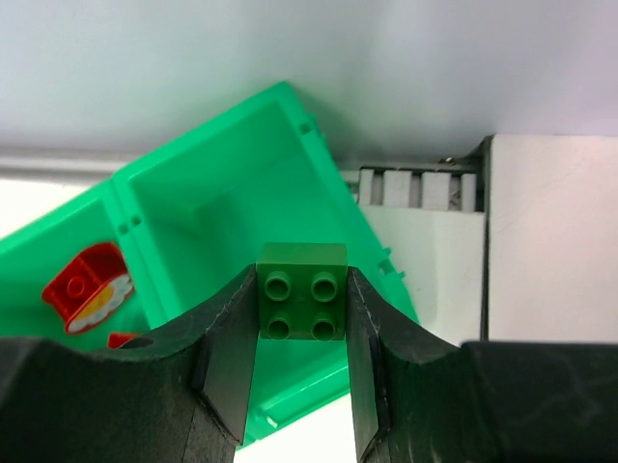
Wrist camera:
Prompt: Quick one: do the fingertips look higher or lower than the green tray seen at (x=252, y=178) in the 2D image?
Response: lower

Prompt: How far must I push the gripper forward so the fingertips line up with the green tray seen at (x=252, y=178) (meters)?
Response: 0.136

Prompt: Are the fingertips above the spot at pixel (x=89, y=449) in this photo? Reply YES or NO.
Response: YES

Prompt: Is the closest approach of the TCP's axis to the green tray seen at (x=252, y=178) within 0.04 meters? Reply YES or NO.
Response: NO

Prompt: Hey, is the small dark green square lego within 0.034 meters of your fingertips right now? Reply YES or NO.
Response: YES

